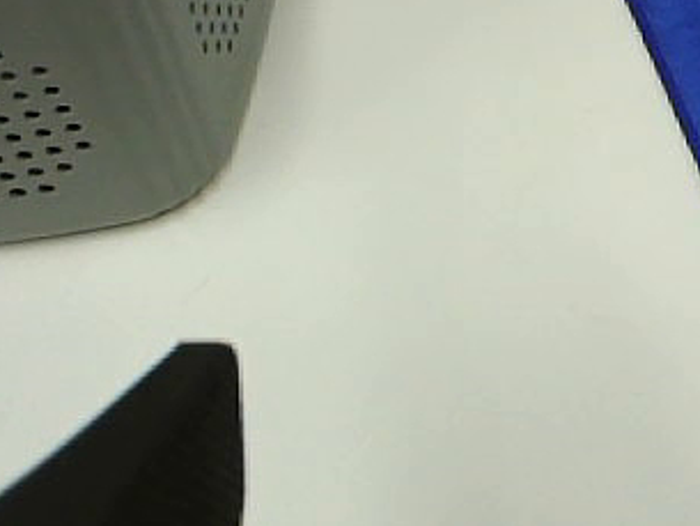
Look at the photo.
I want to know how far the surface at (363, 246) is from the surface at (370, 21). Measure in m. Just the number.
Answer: 0.127
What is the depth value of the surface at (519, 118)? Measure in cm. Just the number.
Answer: 47.0
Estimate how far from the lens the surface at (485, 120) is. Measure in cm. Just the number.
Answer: 47.2
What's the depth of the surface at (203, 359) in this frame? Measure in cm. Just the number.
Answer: 11.4
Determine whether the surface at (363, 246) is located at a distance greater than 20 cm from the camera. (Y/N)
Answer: Y
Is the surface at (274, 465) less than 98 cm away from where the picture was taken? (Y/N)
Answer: Y
